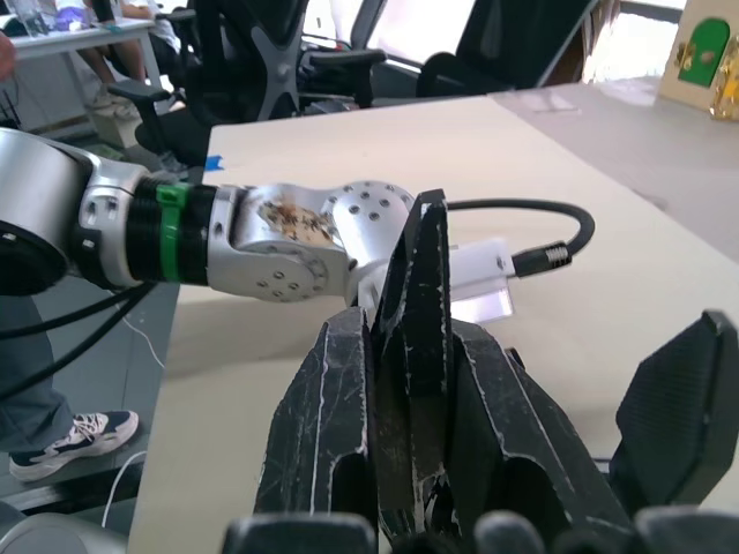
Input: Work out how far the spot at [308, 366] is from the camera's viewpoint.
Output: 7.1 cm
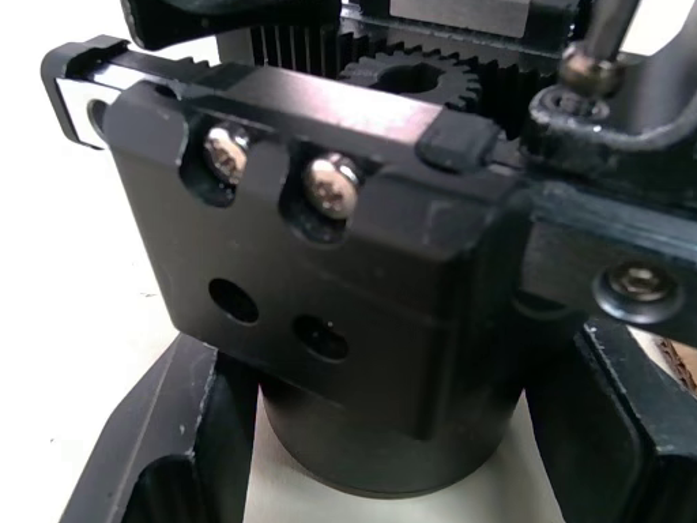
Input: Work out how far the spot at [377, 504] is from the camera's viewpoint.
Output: 8.6 cm
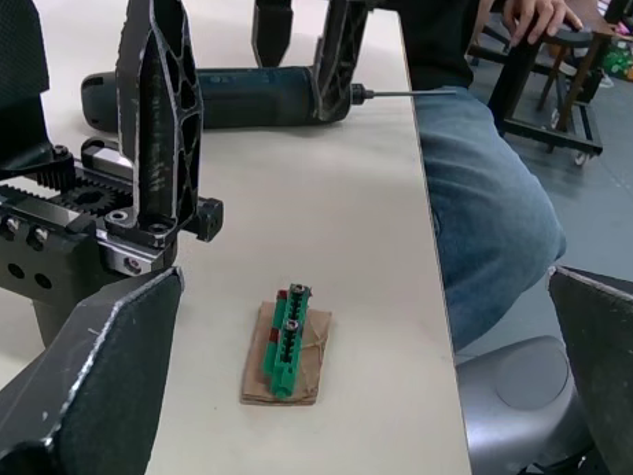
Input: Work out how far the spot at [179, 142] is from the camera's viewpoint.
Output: 15.0 cm
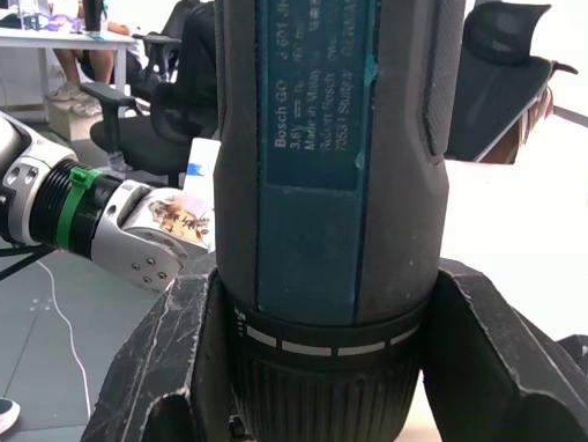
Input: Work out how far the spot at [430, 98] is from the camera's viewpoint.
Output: 6.2 cm
